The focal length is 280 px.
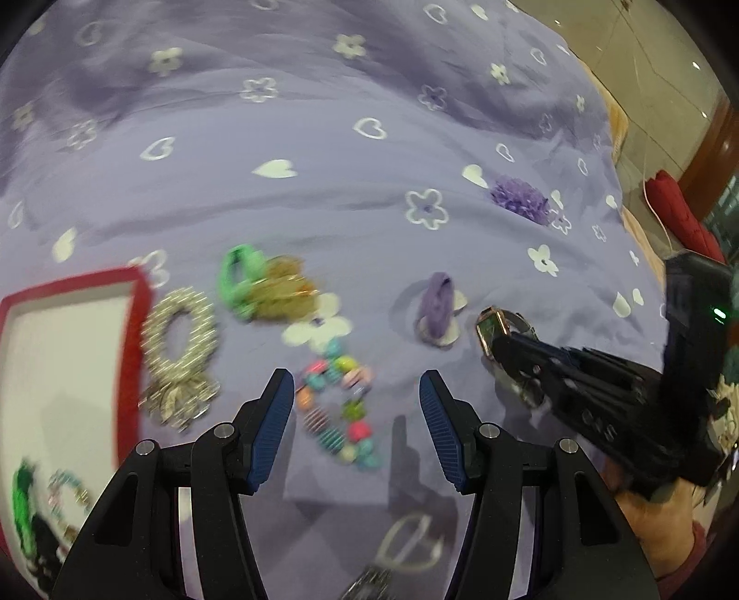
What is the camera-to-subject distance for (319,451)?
0.140m

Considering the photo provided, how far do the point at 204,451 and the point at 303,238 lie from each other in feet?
0.553

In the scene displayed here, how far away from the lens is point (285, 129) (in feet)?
0.855

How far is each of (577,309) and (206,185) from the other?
379 mm

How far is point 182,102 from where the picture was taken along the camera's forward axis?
23.1 cm

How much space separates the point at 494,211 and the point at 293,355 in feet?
0.792

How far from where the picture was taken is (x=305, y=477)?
0.429 ft

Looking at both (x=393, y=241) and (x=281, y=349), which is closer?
(x=281, y=349)

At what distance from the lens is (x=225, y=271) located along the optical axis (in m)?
0.182

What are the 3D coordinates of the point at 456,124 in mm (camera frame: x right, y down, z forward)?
(151, -272, 351)

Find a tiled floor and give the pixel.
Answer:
(656, 93)

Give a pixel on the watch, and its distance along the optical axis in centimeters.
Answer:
(492,326), 18.9 centimeters

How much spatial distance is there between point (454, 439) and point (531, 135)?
54.8cm

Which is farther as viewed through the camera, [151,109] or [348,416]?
[151,109]

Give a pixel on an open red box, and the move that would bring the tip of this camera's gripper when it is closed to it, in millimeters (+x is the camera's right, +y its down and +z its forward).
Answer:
[132, 333], offset (-135, -17, 2)

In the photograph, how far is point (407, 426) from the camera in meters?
0.156

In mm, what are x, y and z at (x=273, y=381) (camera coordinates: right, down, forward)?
(-33, 30, 105)

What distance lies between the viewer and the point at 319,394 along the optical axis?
0.516 feet

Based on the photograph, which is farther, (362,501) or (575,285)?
(575,285)

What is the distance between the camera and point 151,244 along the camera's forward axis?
0.615 ft
